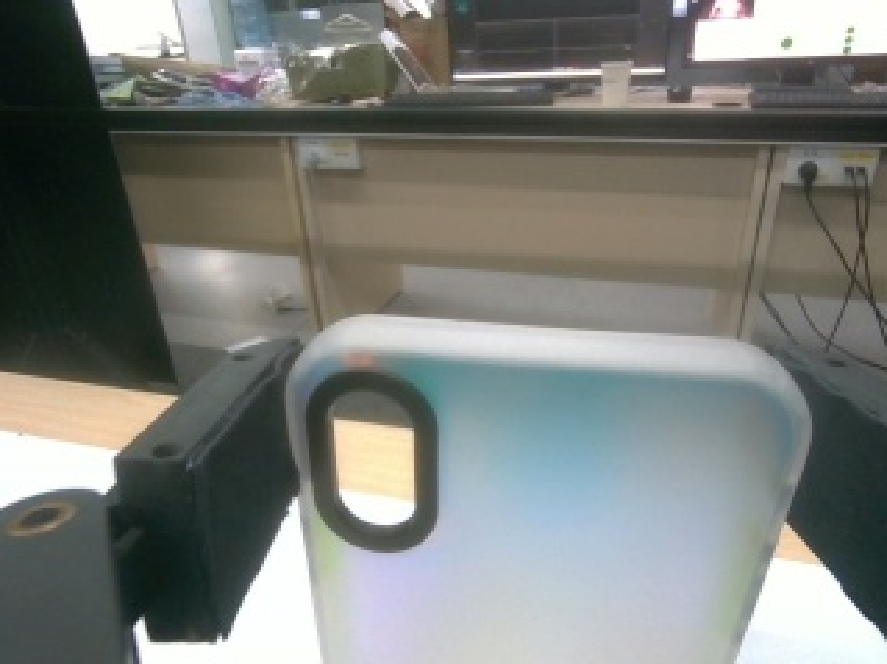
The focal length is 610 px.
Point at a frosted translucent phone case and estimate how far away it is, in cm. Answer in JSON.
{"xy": [621, 440], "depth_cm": 8.0}
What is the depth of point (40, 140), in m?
1.240
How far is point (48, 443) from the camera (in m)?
0.444
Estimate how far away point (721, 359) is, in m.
0.076
